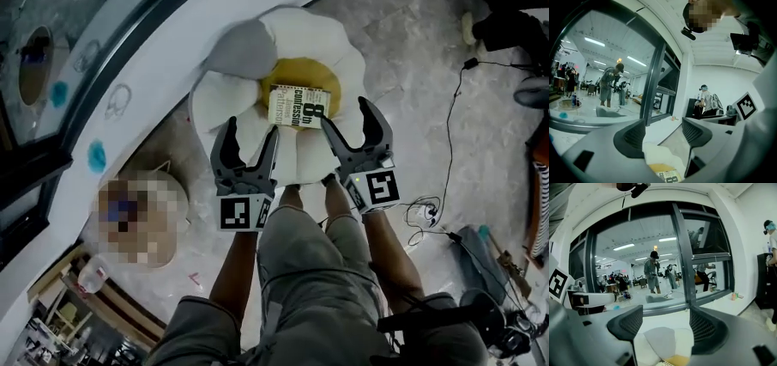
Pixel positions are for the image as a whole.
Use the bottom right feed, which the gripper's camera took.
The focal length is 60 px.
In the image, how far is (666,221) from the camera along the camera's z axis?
7.253 feet

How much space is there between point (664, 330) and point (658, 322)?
14.3 centimetres

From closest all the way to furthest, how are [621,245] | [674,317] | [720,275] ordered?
[674,317]
[720,275]
[621,245]

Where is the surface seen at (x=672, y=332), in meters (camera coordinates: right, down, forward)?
(0.078, 0.484, 0.430)

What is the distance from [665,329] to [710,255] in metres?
0.966

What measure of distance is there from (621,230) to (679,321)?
11.031 feet

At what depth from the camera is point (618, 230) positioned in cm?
207.8

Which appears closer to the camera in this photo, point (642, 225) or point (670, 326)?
point (670, 326)

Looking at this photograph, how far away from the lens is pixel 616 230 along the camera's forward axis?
2.013m

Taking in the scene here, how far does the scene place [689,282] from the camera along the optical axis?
0.757 meters

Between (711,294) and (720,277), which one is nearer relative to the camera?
(711,294)

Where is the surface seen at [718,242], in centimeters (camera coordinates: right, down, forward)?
(79.6, -46.7, 70.0)

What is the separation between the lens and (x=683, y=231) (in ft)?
2.190

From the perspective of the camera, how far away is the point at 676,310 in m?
0.761

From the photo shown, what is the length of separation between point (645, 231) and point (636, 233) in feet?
1.402

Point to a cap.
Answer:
(654, 254)

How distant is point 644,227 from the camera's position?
7.740 feet

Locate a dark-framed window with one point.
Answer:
[682, 252]

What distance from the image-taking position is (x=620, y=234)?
2.354 metres
